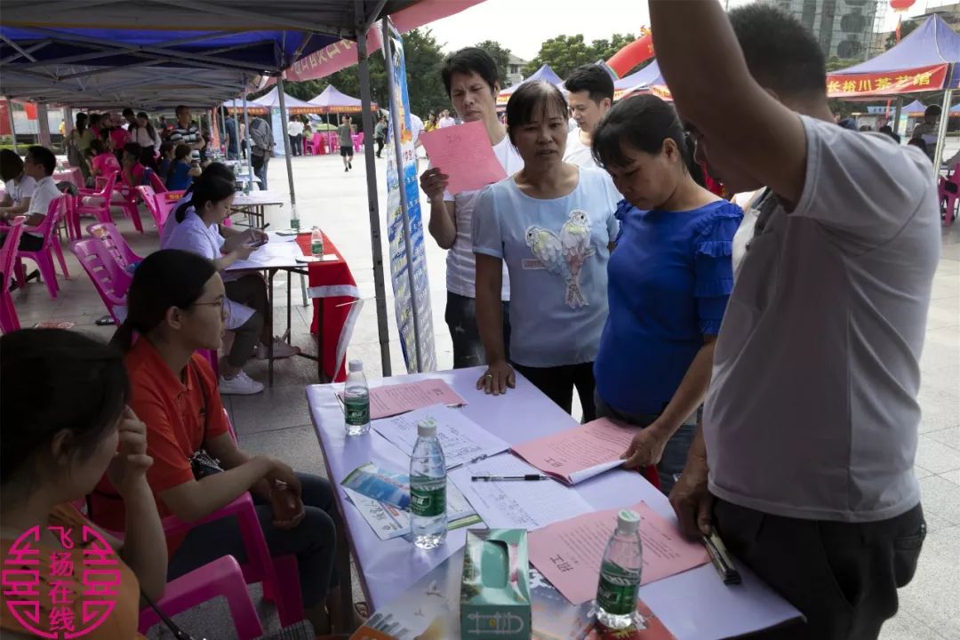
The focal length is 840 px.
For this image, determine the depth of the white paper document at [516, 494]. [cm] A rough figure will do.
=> About 152 cm.
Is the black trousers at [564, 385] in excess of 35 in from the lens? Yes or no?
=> yes
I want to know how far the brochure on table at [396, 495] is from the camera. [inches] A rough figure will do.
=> Somewhere near 60 in.
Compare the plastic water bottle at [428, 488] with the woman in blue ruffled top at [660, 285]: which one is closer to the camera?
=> The plastic water bottle sits closer.
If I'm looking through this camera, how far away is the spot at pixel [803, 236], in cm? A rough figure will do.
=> 106 cm.
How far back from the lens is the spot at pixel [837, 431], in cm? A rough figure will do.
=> Maybe 111 cm.
